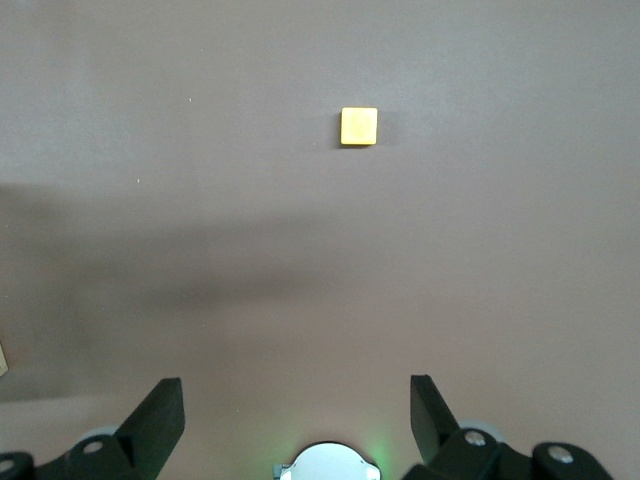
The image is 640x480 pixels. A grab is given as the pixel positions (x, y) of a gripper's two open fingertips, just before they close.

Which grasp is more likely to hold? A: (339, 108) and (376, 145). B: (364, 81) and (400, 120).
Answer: A

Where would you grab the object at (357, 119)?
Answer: [[334, 127], [381, 127]]

